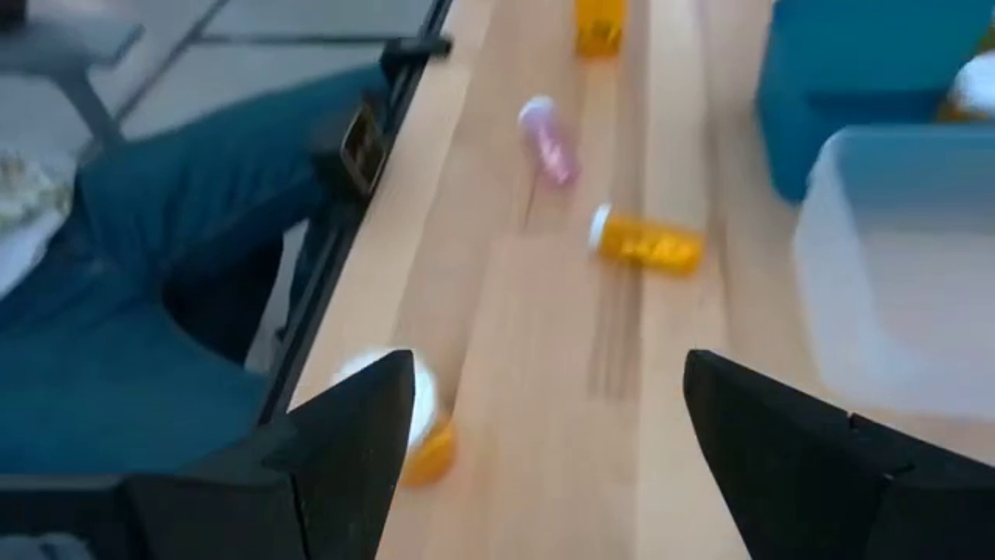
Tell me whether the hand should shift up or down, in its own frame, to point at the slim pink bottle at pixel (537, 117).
Move up.
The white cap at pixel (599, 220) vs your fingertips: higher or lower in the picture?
The white cap at pixel (599, 220) is higher in the picture.
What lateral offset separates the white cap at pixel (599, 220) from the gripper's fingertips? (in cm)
5 centimeters to the right, approximately.
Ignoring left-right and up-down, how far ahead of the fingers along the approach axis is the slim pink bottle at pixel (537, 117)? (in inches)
About 10 inches along the axis.
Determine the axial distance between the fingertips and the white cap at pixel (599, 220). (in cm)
19 centimeters or so.
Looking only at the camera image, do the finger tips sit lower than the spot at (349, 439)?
No.
